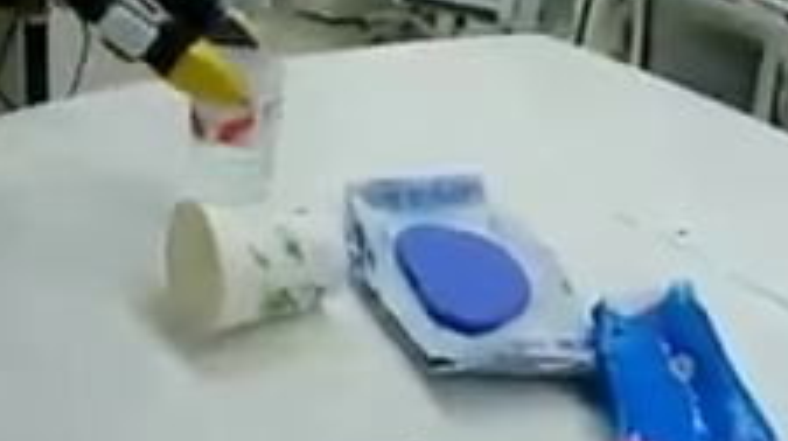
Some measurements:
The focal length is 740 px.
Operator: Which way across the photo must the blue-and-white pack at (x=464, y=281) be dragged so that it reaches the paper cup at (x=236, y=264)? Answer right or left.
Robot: left
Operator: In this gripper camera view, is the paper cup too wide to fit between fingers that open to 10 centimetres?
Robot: No
